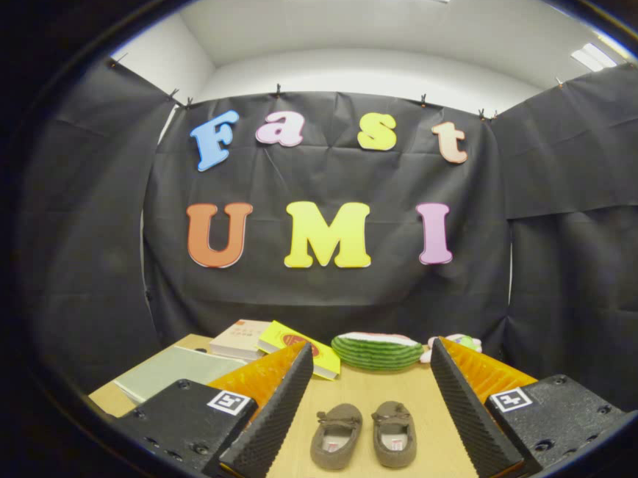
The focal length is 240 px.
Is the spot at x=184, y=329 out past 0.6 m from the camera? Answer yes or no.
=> Yes.
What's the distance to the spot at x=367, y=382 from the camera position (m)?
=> About 0.570 m.
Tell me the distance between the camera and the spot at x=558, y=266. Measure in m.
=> About 0.564 m.
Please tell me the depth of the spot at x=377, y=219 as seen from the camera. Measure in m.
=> About 0.968 m.
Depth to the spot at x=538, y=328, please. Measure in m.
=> About 0.602 m.
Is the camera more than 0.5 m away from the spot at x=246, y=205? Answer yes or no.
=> Yes.
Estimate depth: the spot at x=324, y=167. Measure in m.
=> About 1.025 m.
